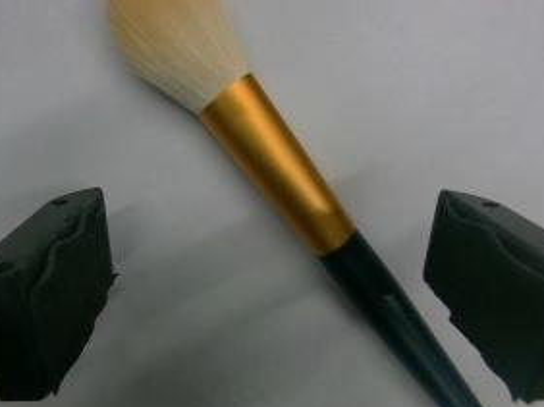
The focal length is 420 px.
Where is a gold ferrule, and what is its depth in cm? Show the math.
Position in the image: (242, 120)
Edges: (222, 91), (335, 249)
Size in the image = sqrt((335 - 222)^2 + (249 - 91)^2) = 194 px
Physical size: about 4.8 cm
Distance from the camera = focal length * physical size / size in the image = 420 * 4.8 / 194 = 10.4 cm
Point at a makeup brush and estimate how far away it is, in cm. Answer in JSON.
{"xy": [174, 35], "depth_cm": 9.6}
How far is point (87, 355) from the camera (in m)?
0.107
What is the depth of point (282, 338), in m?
0.114
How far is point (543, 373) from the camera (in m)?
0.069
